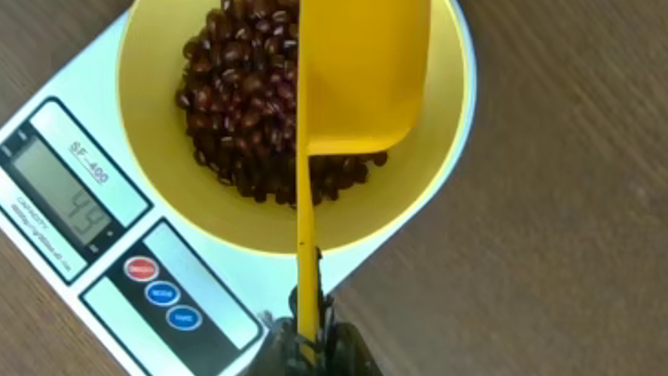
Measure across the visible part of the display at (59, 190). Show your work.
Physical size ≈ 5.0 cm
Edges: (22, 149), (96, 232)
Size in the image = √((96 - 22)² + (232 - 149)²) = 111 px
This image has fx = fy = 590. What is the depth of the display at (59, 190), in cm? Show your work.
Distance = focal length × physical size / size in the image = 590 × 5.0 / 111 = 26.6 cm
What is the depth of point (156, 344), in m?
0.264
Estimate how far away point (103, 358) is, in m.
0.280
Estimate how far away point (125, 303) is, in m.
0.264
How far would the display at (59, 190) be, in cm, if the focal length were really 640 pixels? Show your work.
Distance = focal length × physical size / size in the image = 640 × 5.0 / 111 = 28.8 cm
